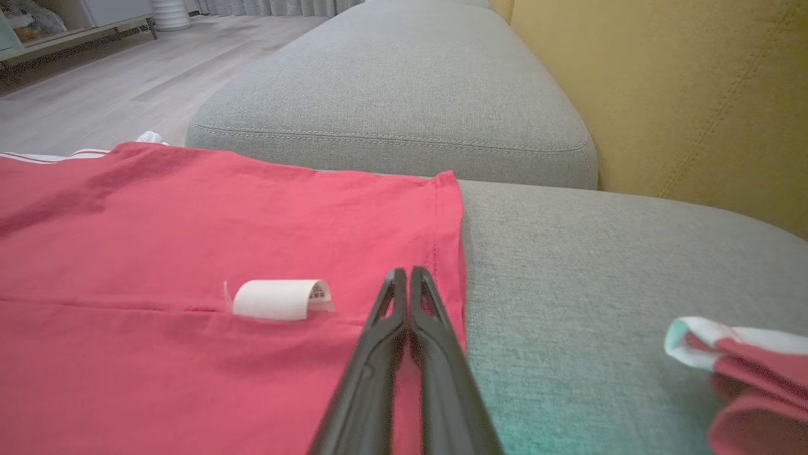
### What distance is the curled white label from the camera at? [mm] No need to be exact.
109 mm.

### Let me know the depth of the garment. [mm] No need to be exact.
161 mm.

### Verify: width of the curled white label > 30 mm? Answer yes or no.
No.

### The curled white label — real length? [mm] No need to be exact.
35 mm.

